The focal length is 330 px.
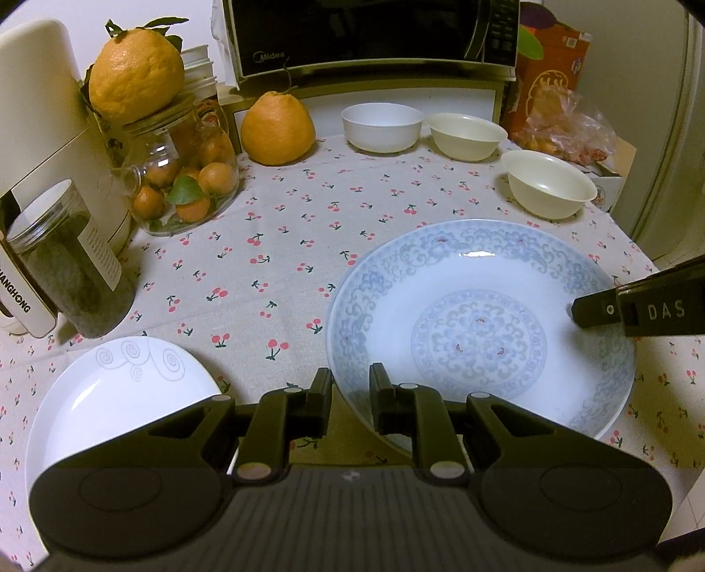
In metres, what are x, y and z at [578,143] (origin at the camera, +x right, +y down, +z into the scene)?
(0.506, -0.345, 0.535)

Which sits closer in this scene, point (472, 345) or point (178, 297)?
point (472, 345)

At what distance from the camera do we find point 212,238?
29.3 centimetres

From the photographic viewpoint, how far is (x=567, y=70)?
516 mm

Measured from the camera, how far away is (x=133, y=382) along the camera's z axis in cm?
18.5

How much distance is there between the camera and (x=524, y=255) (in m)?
0.216

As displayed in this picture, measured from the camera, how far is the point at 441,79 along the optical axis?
0.450 m

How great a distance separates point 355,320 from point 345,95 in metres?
0.409

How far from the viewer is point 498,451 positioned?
65 mm

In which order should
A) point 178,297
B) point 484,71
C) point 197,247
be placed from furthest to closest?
1. point 484,71
2. point 197,247
3. point 178,297

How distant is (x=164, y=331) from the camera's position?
22.4 cm

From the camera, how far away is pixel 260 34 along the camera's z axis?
0.299 meters

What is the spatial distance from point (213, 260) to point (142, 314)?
8.0cm

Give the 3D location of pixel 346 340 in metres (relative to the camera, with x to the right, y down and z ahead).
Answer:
(-0.002, 0.023, 0.181)

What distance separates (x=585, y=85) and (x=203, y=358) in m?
0.988

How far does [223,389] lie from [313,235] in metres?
0.159

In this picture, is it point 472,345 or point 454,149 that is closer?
point 472,345

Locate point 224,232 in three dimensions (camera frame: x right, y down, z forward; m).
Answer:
(-0.122, -0.065, 0.297)

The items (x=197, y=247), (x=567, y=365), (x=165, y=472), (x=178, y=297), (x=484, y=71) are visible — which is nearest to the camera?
(x=165, y=472)

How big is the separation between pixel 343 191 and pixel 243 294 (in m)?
0.168

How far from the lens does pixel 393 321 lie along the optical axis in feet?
0.674

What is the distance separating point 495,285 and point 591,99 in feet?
2.628

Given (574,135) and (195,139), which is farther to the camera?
(574,135)
